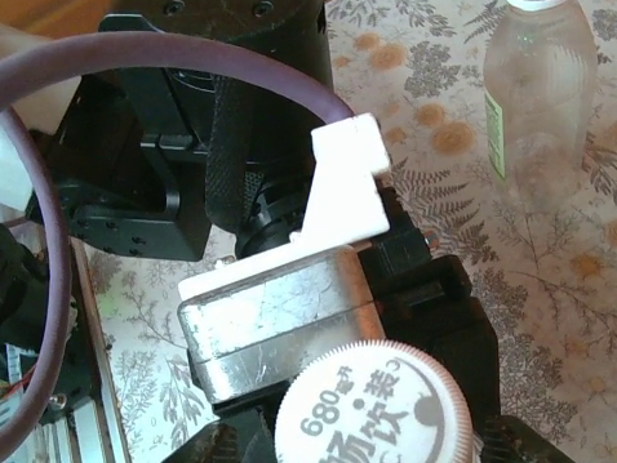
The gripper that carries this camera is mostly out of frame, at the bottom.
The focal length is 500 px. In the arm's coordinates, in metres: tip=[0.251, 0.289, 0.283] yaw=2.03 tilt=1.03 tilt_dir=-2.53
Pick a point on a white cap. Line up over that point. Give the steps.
White cap: at (374, 441)
Spot straight below the gripper: (360, 442)
Gap right in the picture ≈ 0.009 m
Gap up in the picture ≈ -0.005 m
Picture right, in the arm's axes = (cos(yaw), sin(yaw)) = (cos(2.03), sin(2.03)) = (-0.443, 0.896)
Picture up, in the arm's axes = (-sin(yaw), cos(yaw)) = (-0.896, -0.443)
Move = gap right × picture right + gap up × picture up = 0.009 × (-0.443, 0.896) + (-0.005) × (-0.896, -0.443) = (0.000, 0.010) m
Goal = tip + move = (0.251, 0.289) + (0.000, 0.010) = (0.251, 0.299) m
Length of the move = √(0.000² + 0.010²) = 0.010 m
Already lined up (within 0.02 m)? 0.010 < 0.02, so yes
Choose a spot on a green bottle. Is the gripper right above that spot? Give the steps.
Green bottle: at (538, 89)
Spot straight below the gripper: (360, 442)
Gap right in the picture ≈ 0.083 m
Gap up in the picture ≈ 0.236 m
Picture right, in the arm's axes = (cos(yaw), sin(yaw)) = (cos(2.03), sin(2.03)) = (-0.443, 0.896)
Picture up, in the arm's axes = (-sin(yaw), cos(yaw)) = (-0.896, -0.443)
Move = gap right × picture right + gap up × picture up = 0.083 × (-0.443, 0.896) + 0.236 × (-0.896, -0.443) = (-0.248, -0.030) m
Goal = tip + move = (0.251, 0.289) + (-0.248, -0.030) = (0.003, 0.259) m
Length of the move = √((-0.248)² + (-0.030)²) = 0.250 m
Lined up (within 0.02 m)? 0.250 ≥ 0.02, so no
